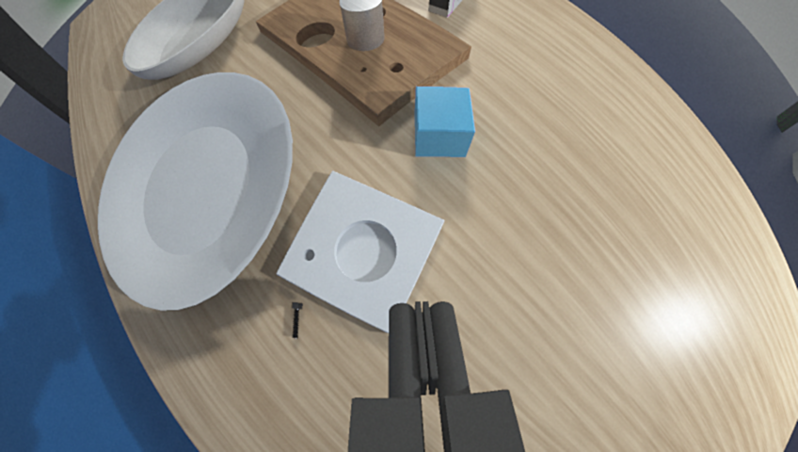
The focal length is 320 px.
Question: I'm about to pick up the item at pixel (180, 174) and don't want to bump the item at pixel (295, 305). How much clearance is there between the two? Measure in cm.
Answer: roughly 3 centimetres

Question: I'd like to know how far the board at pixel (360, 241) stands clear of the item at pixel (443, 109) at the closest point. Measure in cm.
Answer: roughly 3 centimetres

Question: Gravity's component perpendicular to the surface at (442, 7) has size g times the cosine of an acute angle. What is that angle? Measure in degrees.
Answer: roughly 90 degrees

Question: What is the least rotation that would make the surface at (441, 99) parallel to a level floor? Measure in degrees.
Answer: roughly 0 degrees

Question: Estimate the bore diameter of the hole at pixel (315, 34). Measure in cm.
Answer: roughly 3 centimetres

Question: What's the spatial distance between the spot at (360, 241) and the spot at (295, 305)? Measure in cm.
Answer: roughly 5 centimetres

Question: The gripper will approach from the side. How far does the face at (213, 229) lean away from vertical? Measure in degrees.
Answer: roughly 90 degrees

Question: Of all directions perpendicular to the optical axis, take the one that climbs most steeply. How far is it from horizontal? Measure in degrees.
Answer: roughly 15 degrees

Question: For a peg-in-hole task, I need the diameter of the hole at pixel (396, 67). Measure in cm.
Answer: roughly 1 centimetre

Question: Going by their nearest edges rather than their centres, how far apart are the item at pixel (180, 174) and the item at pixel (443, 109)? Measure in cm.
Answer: roughly 7 centimetres

